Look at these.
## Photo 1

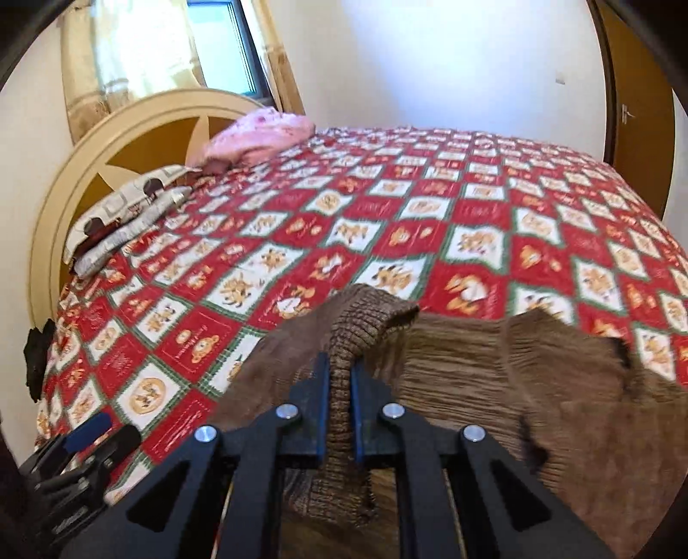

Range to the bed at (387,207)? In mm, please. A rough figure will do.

385 mm

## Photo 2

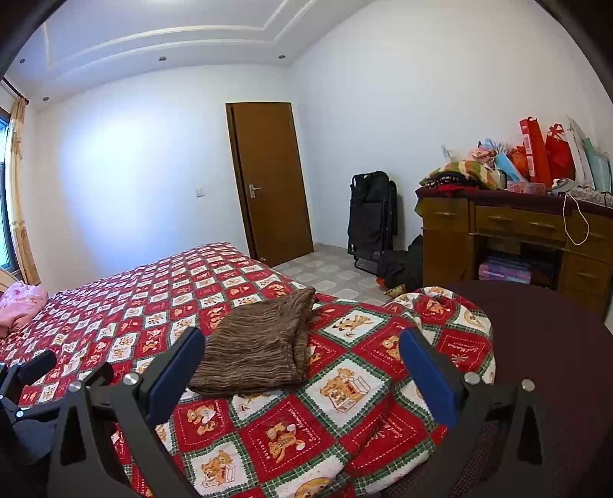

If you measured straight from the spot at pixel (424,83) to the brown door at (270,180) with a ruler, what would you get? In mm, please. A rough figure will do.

1807 mm

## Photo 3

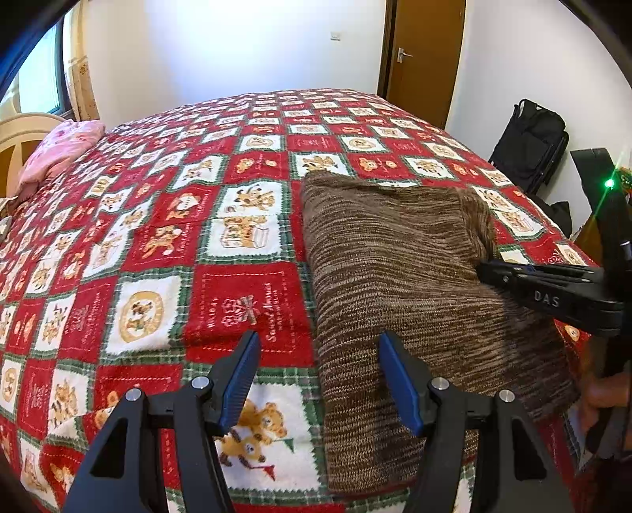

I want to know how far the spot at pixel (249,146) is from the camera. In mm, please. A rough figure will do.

341 mm

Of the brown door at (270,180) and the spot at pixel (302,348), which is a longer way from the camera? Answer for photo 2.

the brown door at (270,180)

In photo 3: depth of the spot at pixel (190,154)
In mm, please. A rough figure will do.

322 mm

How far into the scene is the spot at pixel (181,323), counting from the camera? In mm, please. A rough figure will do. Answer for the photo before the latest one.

473 mm

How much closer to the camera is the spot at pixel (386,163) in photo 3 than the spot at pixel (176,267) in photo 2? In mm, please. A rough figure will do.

581 mm

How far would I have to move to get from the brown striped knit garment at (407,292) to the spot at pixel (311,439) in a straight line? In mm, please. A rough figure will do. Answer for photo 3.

99 mm

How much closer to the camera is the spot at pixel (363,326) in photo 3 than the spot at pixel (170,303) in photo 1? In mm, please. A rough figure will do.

191 mm

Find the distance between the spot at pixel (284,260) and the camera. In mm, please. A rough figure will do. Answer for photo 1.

336 mm

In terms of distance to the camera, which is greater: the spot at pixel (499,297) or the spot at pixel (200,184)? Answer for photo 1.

the spot at pixel (200,184)

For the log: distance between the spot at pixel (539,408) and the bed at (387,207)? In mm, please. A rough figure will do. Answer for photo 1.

340 mm

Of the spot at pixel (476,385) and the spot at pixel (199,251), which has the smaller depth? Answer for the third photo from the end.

the spot at pixel (476,385)

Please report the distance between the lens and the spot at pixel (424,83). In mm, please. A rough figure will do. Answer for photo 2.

1139 mm

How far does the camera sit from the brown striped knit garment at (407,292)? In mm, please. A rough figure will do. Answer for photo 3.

136 mm

